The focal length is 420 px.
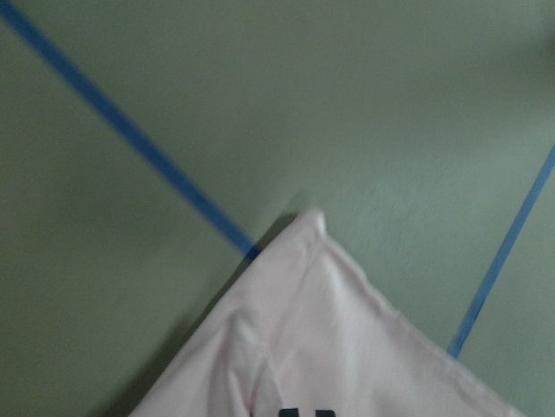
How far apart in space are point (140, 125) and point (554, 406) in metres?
0.372

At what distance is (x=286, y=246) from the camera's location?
26.5 cm

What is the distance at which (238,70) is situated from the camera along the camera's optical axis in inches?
10.82

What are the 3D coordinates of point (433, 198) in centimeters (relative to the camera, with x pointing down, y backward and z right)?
(-0.7, -31.3, 11.8)

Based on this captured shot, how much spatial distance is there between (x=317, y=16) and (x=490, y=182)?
0.617 ft

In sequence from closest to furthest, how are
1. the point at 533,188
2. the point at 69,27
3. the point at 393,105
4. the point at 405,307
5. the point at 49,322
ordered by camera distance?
the point at 49,322 < the point at 69,27 < the point at 405,307 < the point at 393,105 < the point at 533,188

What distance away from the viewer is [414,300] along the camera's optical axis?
0.295 meters

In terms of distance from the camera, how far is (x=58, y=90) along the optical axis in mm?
238

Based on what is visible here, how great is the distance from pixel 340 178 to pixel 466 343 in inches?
6.10

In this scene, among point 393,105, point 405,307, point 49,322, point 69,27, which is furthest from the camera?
point 393,105

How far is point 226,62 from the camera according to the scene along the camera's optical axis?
0.895 ft

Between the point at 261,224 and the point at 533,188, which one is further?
the point at 533,188

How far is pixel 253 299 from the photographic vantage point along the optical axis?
0.254m

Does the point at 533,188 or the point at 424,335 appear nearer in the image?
the point at 424,335

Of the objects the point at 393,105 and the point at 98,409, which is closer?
the point at 98,409

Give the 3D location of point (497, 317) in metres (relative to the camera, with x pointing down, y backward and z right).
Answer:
(0.084, -0.318, 0.169)

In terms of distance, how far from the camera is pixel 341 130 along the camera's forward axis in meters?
0.294

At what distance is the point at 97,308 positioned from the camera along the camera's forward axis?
0.229m

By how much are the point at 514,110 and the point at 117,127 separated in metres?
0.317

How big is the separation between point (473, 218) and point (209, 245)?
0.678 ft

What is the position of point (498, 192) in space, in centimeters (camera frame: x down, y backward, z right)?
(-1.3, -33.5, 17.8)

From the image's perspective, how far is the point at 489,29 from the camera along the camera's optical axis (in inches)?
14.04

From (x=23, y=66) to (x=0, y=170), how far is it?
6.0cm
